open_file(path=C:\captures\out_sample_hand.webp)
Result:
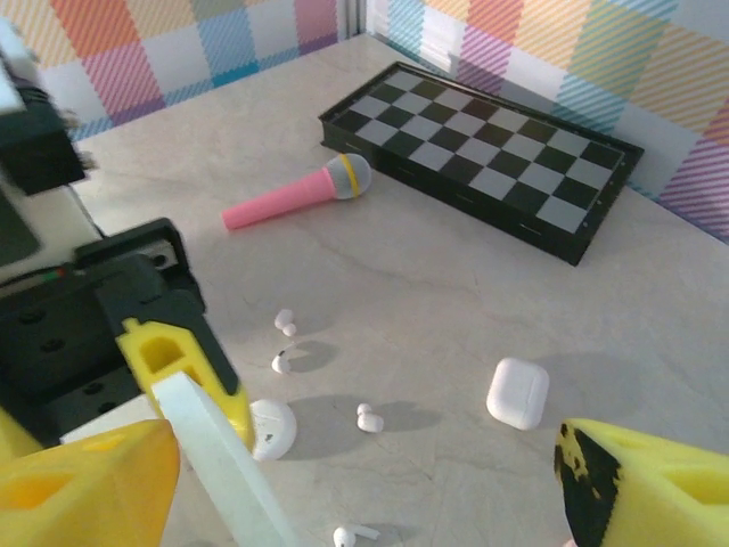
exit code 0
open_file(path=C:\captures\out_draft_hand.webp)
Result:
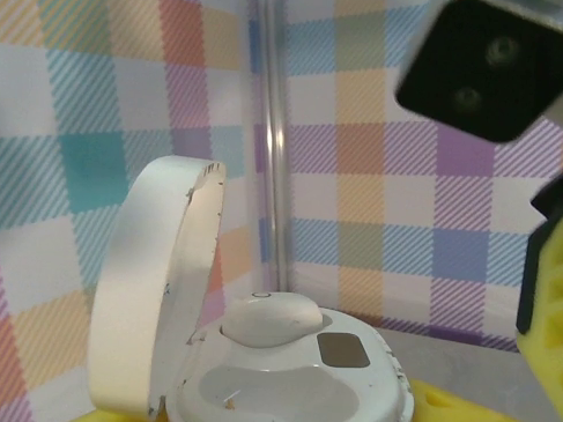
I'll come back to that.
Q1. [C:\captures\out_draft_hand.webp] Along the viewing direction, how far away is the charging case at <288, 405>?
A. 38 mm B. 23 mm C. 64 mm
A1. C.

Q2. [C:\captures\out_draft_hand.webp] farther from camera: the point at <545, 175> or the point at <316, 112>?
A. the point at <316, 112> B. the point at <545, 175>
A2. A.

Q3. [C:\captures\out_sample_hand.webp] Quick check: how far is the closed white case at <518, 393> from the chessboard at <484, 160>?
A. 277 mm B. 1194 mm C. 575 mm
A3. A.

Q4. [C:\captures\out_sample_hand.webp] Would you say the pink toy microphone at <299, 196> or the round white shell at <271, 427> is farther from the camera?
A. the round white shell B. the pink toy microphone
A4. B.

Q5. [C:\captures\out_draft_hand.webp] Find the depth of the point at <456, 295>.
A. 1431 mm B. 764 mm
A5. B.

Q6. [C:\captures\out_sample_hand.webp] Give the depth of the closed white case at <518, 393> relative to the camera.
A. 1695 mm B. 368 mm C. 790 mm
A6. B.

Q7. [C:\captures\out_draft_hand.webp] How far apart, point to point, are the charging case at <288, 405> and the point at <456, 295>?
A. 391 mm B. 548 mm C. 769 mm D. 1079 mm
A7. C.

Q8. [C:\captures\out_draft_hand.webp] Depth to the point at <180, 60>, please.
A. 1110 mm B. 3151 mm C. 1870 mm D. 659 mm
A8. D.

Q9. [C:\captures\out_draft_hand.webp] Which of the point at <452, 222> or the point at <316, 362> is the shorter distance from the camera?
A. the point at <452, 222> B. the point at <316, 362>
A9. B.

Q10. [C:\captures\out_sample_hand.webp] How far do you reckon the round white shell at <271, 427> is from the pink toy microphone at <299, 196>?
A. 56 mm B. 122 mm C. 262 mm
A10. C.

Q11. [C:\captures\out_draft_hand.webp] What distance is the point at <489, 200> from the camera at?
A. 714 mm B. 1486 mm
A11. A.

